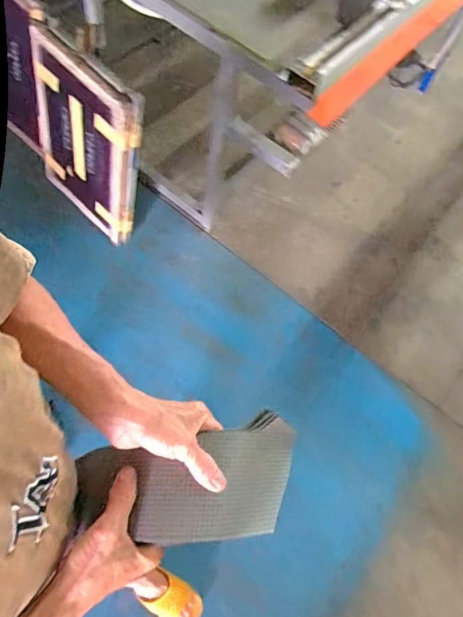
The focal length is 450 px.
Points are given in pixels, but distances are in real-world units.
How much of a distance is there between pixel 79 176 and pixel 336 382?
1.072 metres

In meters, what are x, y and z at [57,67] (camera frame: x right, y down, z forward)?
(-0.483, -0.667, 1.245)

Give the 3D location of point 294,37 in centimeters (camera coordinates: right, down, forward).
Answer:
(14.3, -61.4, 101.8)

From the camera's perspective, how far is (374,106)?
1.892 m

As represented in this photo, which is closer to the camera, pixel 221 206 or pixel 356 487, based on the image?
pixel 356 487

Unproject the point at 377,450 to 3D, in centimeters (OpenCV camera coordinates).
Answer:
(44.2, 43.0, 135.9)

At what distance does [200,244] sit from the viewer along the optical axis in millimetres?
1600

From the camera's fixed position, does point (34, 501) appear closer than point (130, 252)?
Yes

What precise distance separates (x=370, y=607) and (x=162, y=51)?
6.664ft

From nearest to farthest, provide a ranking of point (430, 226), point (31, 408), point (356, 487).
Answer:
point (31, 408) < point (356, 487) < point (430, 226)

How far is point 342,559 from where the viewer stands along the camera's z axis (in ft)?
4.008

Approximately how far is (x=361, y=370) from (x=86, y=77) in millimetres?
1175

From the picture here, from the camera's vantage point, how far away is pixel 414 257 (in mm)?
1618

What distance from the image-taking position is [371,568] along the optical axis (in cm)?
121.0

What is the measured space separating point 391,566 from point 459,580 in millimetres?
187

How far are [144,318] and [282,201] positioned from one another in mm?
680

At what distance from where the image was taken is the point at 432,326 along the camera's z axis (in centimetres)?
150.9

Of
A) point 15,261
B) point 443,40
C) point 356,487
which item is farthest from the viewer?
point 443,40

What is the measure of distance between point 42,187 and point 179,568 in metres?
1.360

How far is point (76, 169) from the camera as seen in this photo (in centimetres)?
145.3

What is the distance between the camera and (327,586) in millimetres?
1218

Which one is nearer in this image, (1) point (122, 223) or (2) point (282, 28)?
(2) point (282, 28)

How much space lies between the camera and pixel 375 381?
145.1cm
